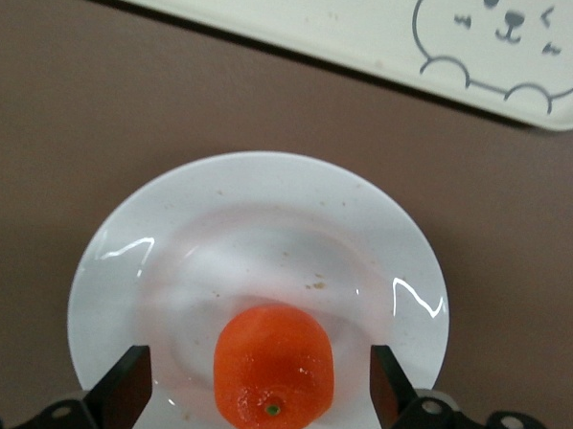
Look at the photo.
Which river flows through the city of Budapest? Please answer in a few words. The Danube River.
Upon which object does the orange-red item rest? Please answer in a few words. On the white plate.
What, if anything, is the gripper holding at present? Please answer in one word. Nothing
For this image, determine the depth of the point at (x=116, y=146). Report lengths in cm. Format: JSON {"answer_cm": 22.3}
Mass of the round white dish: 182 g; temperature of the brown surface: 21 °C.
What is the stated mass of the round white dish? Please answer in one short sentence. The stated mass of the round white dish is 182 g.
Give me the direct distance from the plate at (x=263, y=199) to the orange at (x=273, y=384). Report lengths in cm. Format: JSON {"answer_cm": 9.9}
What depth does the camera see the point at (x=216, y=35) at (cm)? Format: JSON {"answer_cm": 21.0}
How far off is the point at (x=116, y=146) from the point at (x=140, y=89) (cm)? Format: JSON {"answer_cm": 3.7}
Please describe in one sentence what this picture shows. A round, glossy orange-red item with a small green spot rests on a white plate on a brown surface, with two dark gripper fingers at the bottom edge and part of a pale tray bearing a cartoon animal face at the top.
